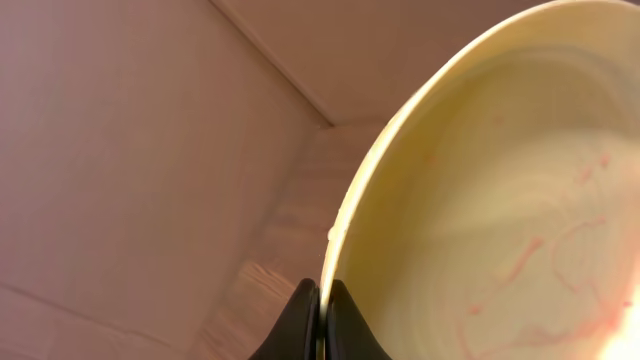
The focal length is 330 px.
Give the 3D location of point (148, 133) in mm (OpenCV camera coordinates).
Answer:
(-344, -94, 640)

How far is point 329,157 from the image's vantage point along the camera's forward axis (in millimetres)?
777

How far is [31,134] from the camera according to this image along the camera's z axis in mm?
543

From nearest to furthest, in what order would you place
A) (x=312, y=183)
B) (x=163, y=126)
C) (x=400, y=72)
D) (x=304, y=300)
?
(x=304, y=300) < (x=400, y=72) < (x=163, y=126) < (x=312, y=183)

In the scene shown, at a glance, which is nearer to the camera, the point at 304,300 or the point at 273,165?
the point at 304,300

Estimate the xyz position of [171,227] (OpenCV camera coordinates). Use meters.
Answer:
(-0.315, 0.097, 0.676)

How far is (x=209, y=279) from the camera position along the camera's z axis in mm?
727

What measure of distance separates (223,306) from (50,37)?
604 millimetres

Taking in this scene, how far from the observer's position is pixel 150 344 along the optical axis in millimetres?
670

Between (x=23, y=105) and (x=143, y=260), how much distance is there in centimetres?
33.8

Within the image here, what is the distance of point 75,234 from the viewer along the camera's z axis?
0.587m

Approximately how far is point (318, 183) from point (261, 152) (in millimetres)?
158

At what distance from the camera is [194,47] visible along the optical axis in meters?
0.674

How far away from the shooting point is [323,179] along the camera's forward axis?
737 millimetres

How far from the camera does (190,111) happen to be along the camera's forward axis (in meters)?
0.680

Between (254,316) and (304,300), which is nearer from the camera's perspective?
(304,300)

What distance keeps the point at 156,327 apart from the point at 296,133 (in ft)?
1.752

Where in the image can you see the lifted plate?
[500, 200]
